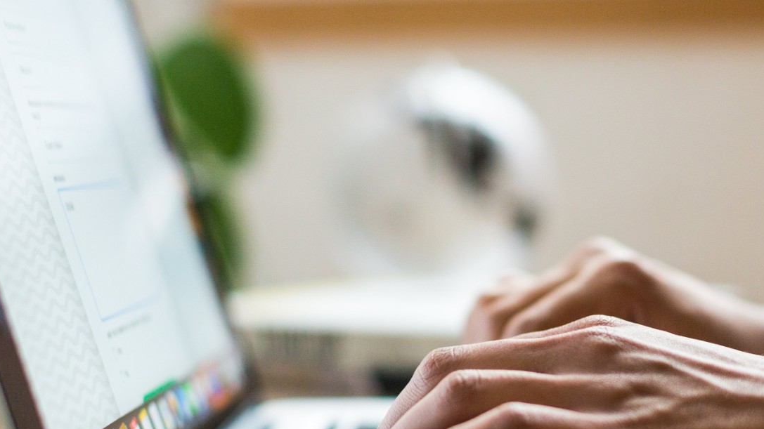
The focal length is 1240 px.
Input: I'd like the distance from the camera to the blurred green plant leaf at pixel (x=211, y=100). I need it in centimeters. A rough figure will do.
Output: Somewhere near 71 cm.
